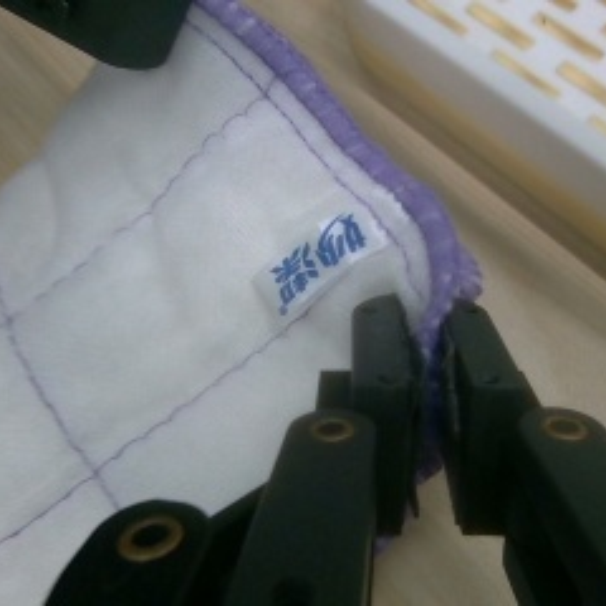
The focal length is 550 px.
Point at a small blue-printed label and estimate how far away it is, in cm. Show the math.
Position in the image: (347, 236)
Endpoints: (267, 300), (369, 218)
Span in pixels = √((369 − 267)² + (300 − 218)²) = 131 px
True span ≈ 2.5 cm
Distance from the camera = focal length × true span / span in pixels = 550 × 2.5 / 131 = 10.5 cm
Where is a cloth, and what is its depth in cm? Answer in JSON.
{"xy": [87, 344], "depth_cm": 12.2}
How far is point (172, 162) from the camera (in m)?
0.123
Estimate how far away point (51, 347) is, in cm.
12.5
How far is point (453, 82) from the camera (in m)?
0.134
